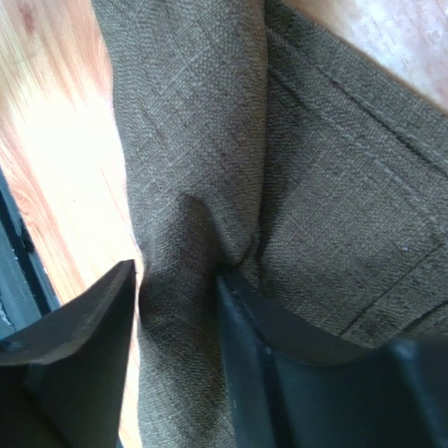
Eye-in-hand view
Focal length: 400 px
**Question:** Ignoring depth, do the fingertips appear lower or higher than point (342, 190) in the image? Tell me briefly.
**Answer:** In the image, the fingertips appear lower than point (342, 190).

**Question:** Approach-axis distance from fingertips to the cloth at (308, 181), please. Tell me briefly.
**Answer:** Close to 0.7 cm.

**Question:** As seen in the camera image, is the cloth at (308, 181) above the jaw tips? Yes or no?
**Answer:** Yes.

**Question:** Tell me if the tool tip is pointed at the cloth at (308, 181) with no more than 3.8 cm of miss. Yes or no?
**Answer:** no

